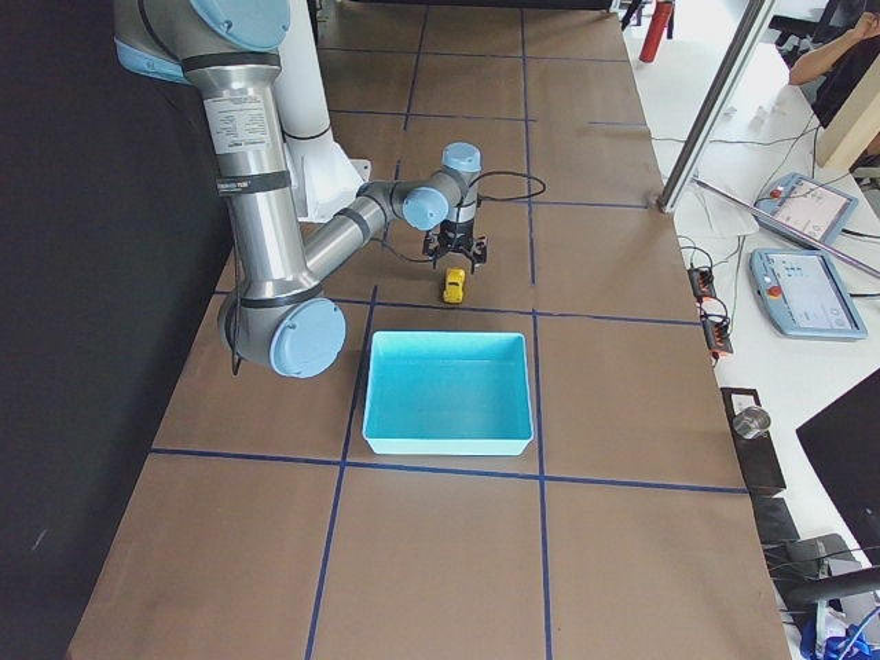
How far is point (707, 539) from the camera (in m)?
0.94
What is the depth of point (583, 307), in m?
1.25
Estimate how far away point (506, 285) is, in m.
1.29
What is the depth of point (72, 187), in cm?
86.2
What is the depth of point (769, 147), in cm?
178.2
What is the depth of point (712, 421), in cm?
107.6
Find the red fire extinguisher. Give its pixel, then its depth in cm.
(660, 21), 195.6 cm
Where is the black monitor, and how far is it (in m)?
(842, 440), 0.903 m
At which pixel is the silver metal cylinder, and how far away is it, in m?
(754, 421), 1.091 m
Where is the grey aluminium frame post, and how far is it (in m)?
(751, 22), 1.026 m
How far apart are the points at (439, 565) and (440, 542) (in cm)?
3.9
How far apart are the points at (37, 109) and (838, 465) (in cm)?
146.3
